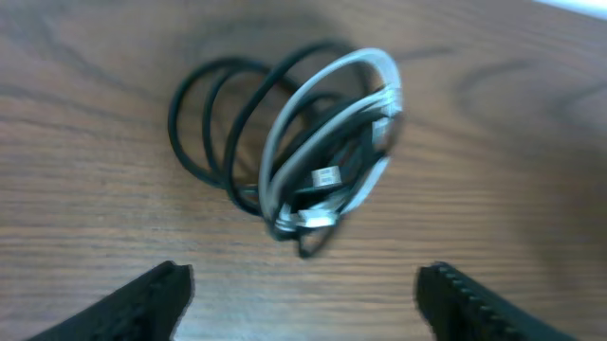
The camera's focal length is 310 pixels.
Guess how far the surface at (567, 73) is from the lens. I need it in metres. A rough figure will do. 0.29 m.
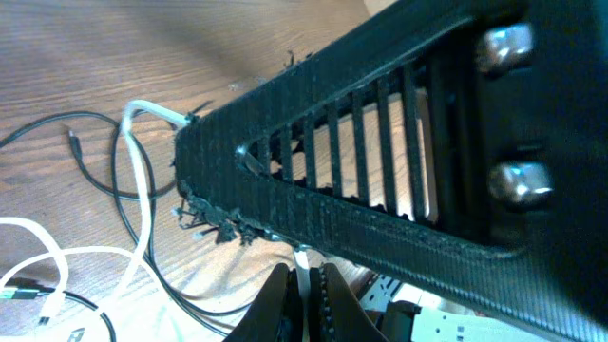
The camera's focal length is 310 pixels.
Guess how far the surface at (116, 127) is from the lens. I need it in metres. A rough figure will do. 0.39 m.
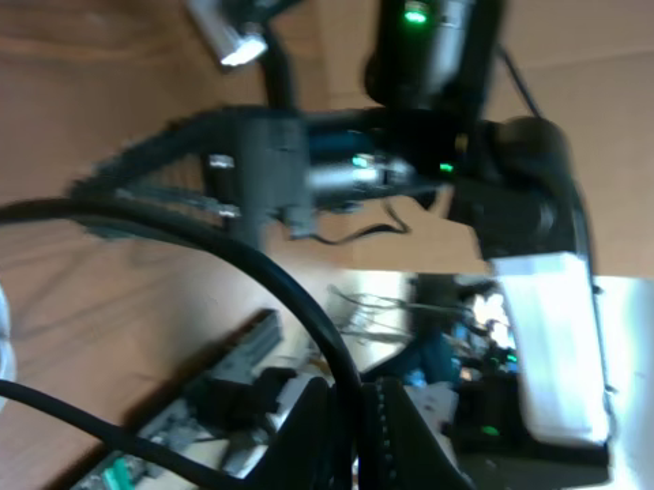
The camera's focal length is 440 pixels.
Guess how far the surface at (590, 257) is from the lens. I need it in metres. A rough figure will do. 0.26 m.
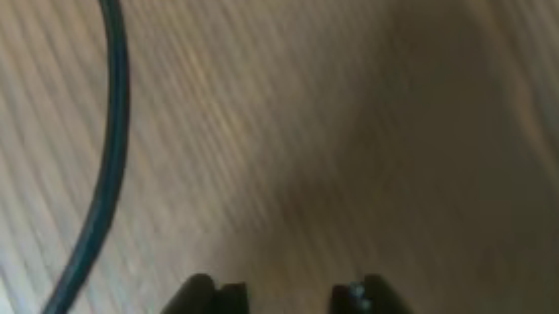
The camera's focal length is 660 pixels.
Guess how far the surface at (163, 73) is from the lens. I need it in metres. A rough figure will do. 0.20 m.
